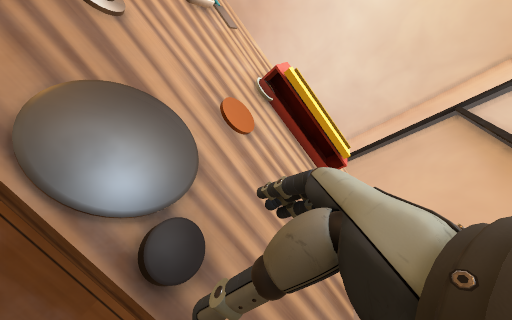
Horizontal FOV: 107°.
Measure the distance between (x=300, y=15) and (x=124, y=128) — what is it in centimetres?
180.8

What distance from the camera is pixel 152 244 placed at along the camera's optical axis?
0.187m

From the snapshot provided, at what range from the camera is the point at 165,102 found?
301 mm

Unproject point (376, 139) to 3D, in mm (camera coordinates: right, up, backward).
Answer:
(954, 162, -1516)

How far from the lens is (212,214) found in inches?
10.77

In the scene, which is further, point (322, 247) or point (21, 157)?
point (21, 157)

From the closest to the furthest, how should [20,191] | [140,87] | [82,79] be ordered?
1. [20,191]
2. [82,79]
3. [140,87]

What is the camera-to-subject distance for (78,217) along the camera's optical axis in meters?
0.174

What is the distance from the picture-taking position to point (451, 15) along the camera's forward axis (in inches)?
49.01

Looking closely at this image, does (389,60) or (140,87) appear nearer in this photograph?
(140,87)

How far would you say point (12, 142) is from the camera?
162mm

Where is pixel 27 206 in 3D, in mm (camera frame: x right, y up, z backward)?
(-190, -39, -159)

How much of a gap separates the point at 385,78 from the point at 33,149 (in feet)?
6.379

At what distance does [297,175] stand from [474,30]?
6.442 feet

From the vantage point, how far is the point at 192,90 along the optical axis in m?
0.358

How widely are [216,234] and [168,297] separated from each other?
86mm

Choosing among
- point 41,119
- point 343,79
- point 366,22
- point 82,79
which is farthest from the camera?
point 343,79

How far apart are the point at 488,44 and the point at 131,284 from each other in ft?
6.988

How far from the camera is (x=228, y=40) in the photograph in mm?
566

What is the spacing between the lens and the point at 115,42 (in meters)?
0.284

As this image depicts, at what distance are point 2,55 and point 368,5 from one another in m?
1.873

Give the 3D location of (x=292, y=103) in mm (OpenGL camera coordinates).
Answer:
(127, 197, -666)

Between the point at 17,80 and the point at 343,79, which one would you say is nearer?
the point at 17,80
